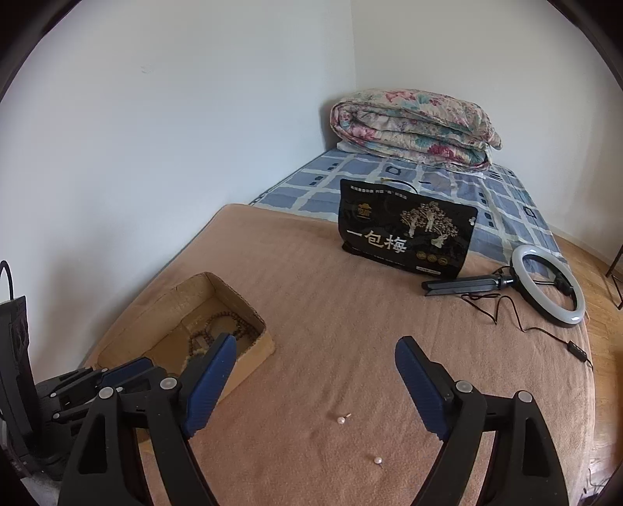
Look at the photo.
> If you measured from the camera, would the spot at <327, 470> or the box seen at <249, 308> be closer?
spot at <327, 470>
> Can you estimate how far the spot at <324, 453> is from the box seen at <249, 308> in centimeters? Round it.
21
> The spot at <439, 329> closer than 50cm to the lens? Yes or no?
Yes
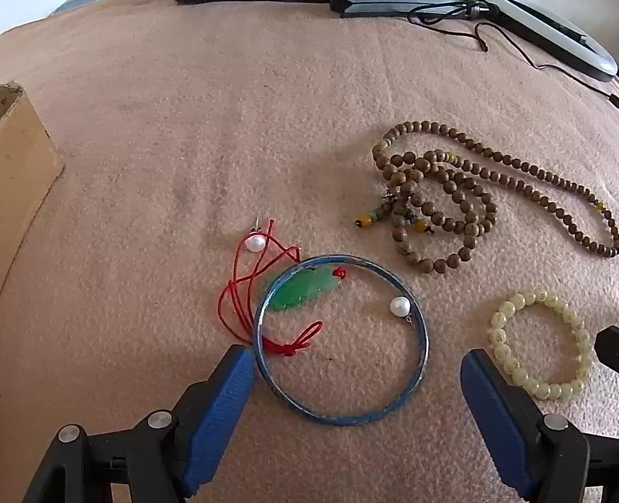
> If you measured from the camera, would the spot at <384, 231> or the pearl earring seen at <400, 307> be closer?
pearl earring seen at <400, 307>
> Can you estimate how far the pearl earring seen at <400, 307> is from the spot at <605, 52> in centimeters? Round it.
57
> The spot at <339, 12> closer than 10cm to the lens? Yes or no?
No
